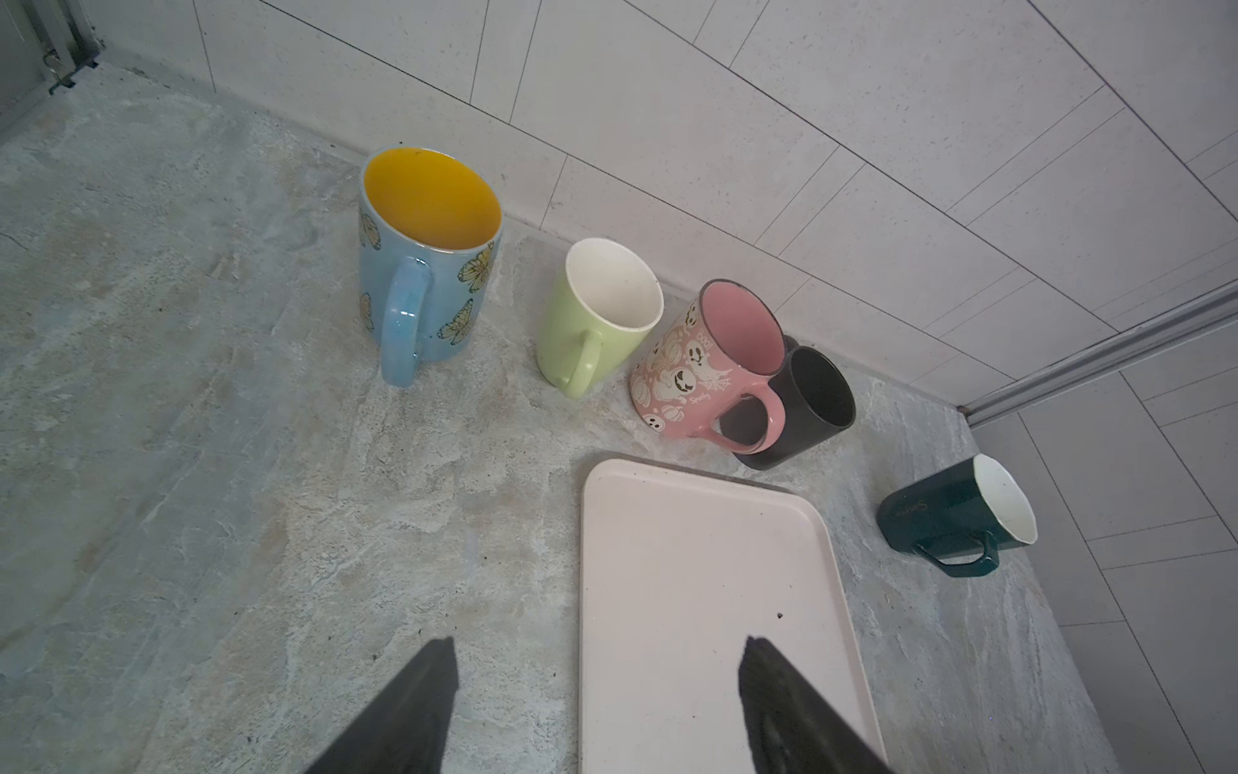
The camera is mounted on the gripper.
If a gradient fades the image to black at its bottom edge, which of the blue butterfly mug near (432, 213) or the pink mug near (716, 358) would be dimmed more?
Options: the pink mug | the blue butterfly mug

the pink mug

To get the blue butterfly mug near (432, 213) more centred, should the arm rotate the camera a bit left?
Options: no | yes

yes

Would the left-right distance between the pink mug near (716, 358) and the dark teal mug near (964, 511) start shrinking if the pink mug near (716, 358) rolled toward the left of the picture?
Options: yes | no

no

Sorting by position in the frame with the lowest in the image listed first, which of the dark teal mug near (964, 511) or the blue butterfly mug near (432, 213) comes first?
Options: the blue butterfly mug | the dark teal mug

the dark teal mug

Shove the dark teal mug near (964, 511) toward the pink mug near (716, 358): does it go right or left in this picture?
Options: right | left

left

